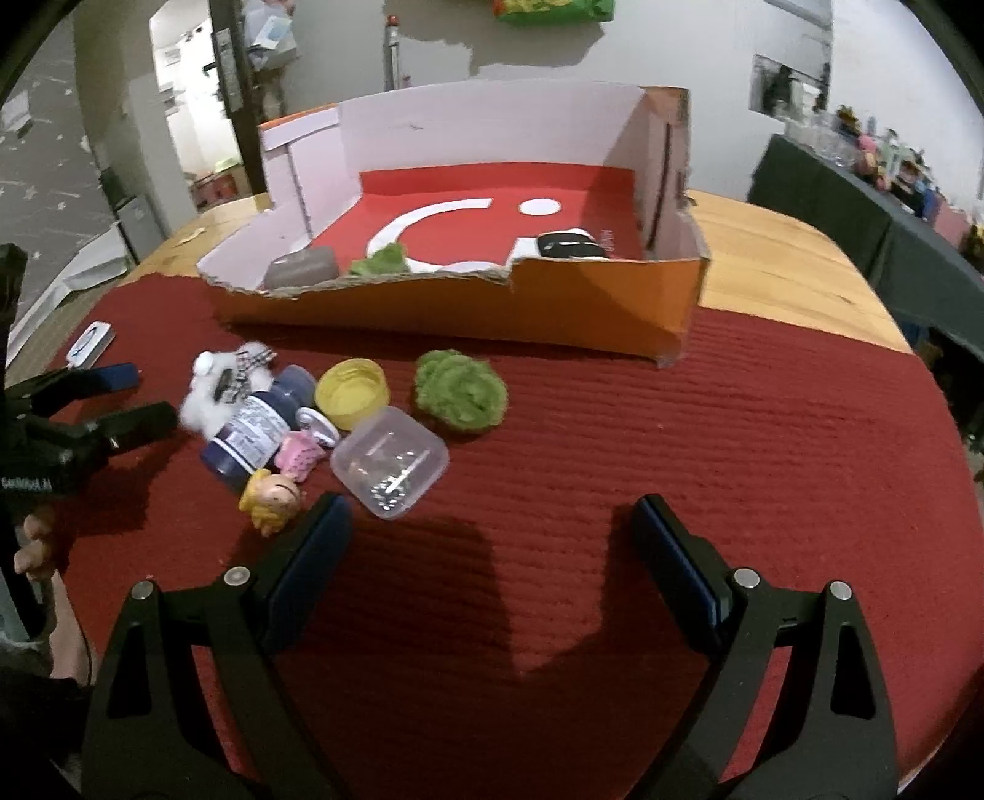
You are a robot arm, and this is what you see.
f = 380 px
**Question:** If a text caption were centered exactly between the blue bottle at <259, 425> and the green pompom, on which side of the caption would the blue bottle at <259, 425> be: right or left?
**Answer:** left

**Question:** As a diptych made by cutting this image in two, which panel shows the white plush, left or right?
**Answer:** left

**Question:** Suppose the camera faces due south. Is the blue bottle at <259, 425> on the east or west side of the green pompom?
**Answer:** east

